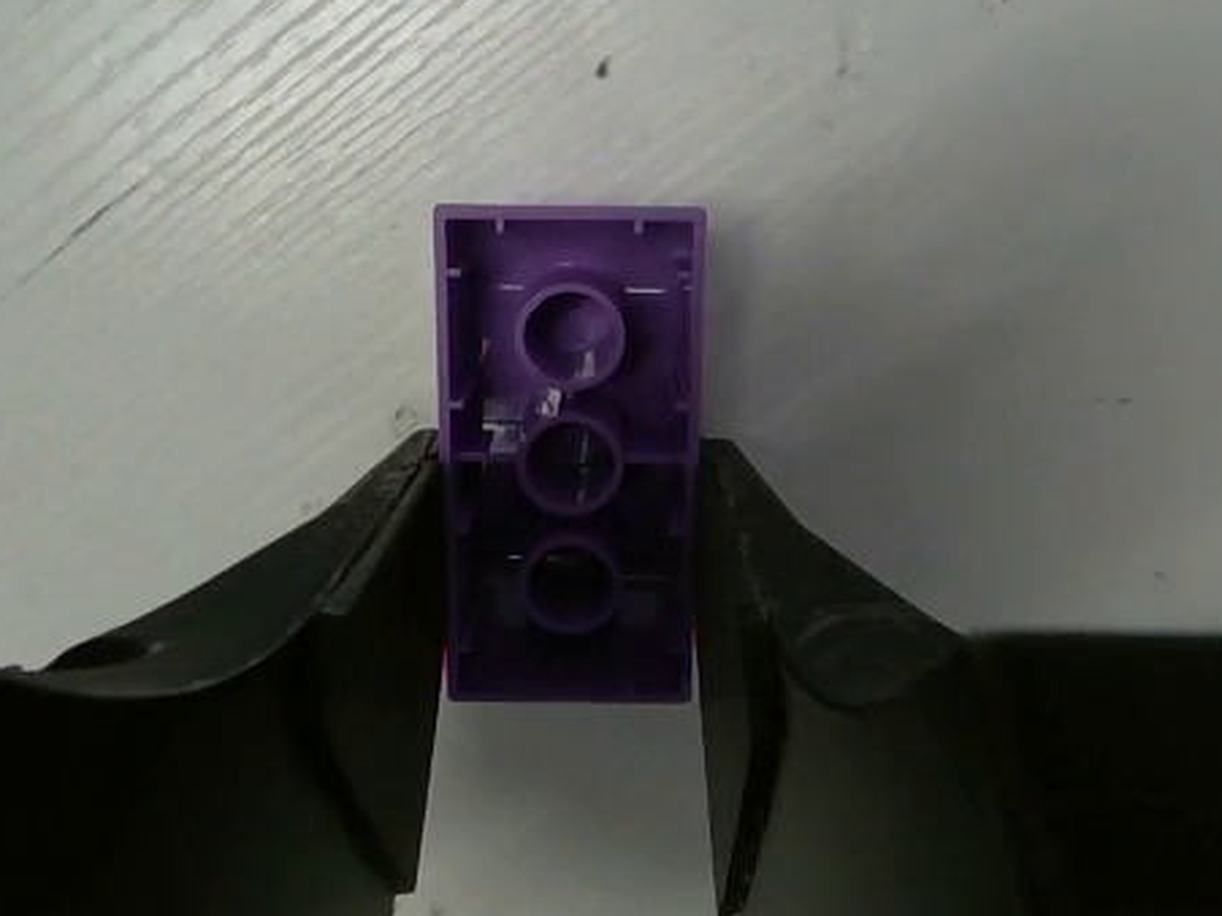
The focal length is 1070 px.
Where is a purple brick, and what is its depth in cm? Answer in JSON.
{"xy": [564, 304], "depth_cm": 13.0}
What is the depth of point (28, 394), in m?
0.153
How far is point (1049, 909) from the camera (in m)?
0.034
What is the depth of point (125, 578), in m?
0.158
